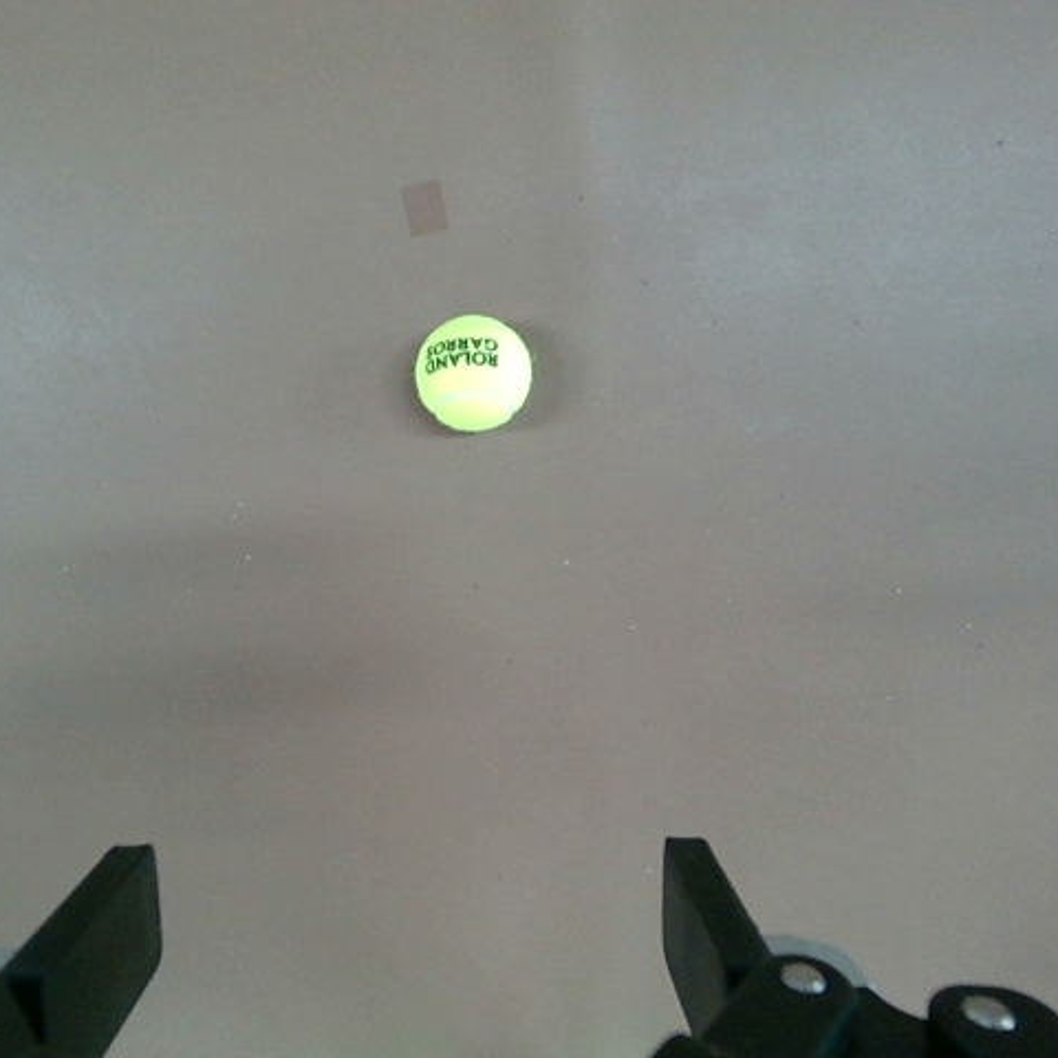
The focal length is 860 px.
The tennis ball is roughly 0.07 m across.
From the viewpoint of this photo, the tennis ball is 0.48 m away.
